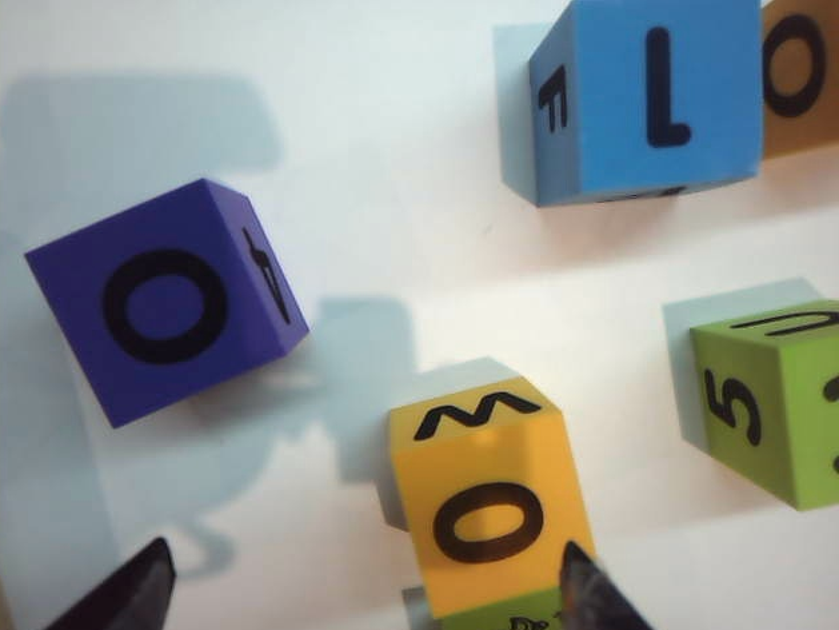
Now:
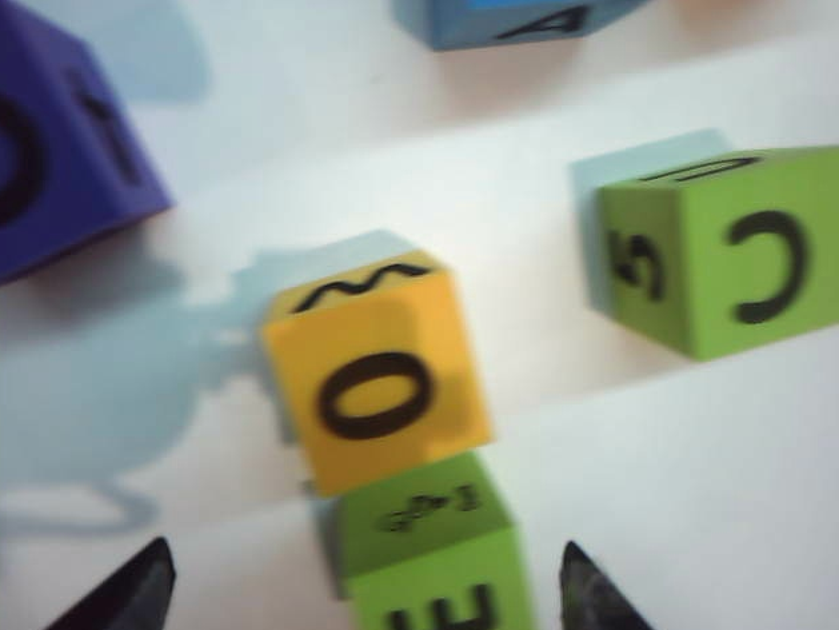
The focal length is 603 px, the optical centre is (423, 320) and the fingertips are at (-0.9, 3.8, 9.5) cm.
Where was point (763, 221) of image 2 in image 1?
out of view
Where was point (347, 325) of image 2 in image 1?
[465, 455]
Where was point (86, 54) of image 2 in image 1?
[248, 208]
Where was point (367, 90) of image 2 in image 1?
[477, 238]
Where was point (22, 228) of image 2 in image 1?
[202, 362]
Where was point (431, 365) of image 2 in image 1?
[540, 497]
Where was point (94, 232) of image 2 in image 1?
[258, 365]
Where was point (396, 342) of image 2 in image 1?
[509, 474]
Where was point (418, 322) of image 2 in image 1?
[530, 456]
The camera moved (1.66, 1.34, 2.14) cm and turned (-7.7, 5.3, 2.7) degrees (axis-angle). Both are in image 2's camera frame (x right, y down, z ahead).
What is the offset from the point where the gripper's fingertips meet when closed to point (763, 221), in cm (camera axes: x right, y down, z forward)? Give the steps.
Match in image 1: out of view, so can't triangulate
Estimated depth ≈ 16.3 cm
Right of the camera = (x − centre x) × depth / focal length = (763 − 423) × 16.3 / 603 = 9.2 cm
Down from the camera = (y − centre y) × depth / focal length = (221 − 320) × 16.3 / 603 = -2.7 cm
Offset = (right, down, depth) − fingertips = (9.2, -2.7, 16.3) − (-0.9, 3.8, 9.5) = (10.1, -6.5, 6.8) cm
If I closed now, would that point be between the fingertips? no
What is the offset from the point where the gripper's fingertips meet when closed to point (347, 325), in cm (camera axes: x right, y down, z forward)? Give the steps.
Match in image 1: (465, 455)
Lens distortion: small
Without the rotation = (465, 455) rotated by (7.7, -5.3, -2.7) degrees = (413, 371)
Shift in x = 413 − 347 = 66 px
Pixels from centre = 413 − 423 = -10 px
Depth = (focal length × move right − pixels from centre × move ahead) / shift = (603 × 1.66 − (-10) × 2.14) / 66 = (1000.98 − (-21.4)) / 66 = 1022.38 / 66 = 15.5 cm
Right of the camera = (x − centre x) × depth / focal length = (347 − 423) × 15.5 / 603 = -2.0 cm
Down from the camera = (y − centre y) × depth / focal length = (325 − 320) × 15.5 / 603 = 0.1 cm
Offset = (right, down, depth) − fingertips = (-2.0, 0.1, 15.5) − (-0.9, 3.8, 9.5) = (-1.1, -3.7, 6.0) cm
If I closed now, would that point be between the fingertips? no
